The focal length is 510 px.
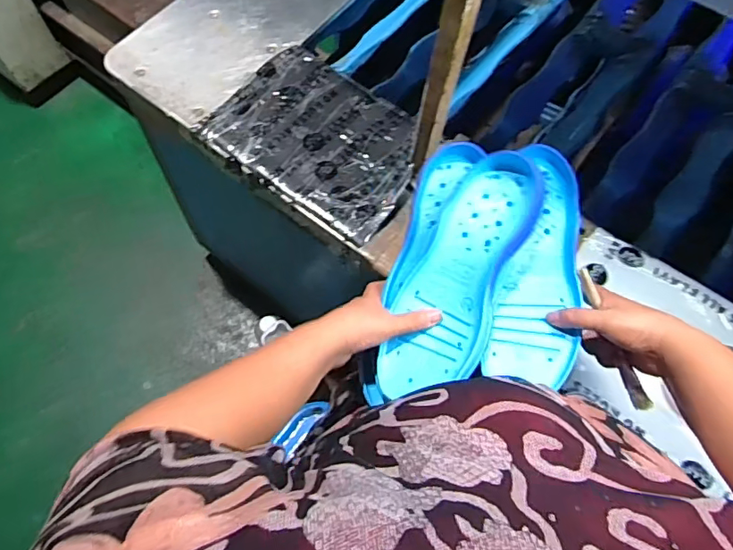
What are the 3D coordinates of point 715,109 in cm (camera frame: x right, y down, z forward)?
(59.7, -28.5, 93.8)

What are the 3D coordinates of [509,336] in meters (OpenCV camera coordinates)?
(0.151, 0.065, 0.562)

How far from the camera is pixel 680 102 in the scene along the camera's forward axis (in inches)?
36.62

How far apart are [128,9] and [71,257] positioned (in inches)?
28.05

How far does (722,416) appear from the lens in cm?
42.8

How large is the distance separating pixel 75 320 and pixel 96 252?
8.47 inches

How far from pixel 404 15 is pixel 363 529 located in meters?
0.910

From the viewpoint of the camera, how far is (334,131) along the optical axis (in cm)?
77.6

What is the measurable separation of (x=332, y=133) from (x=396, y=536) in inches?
25.84

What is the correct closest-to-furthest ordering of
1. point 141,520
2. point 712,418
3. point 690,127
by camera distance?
point 141,520 → point 712,418 → point 690,127

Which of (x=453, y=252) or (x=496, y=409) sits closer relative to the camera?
(x=496, y=409)

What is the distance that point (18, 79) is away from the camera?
1455mm

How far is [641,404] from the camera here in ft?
1.833

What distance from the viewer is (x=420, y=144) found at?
65.6 centimetres

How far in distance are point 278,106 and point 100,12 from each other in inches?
34.72

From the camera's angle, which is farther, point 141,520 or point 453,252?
point 453,252

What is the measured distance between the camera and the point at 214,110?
0.776 metres

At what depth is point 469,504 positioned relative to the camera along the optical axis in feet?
0.752

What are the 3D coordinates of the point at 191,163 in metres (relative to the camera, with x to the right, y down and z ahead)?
(-0.410, -0.260, 1.174)

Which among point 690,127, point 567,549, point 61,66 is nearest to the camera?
point 567,549

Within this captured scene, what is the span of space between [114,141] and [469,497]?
5.402ft

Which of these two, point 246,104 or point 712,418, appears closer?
point 712,418

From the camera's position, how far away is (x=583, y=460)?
28.8cm
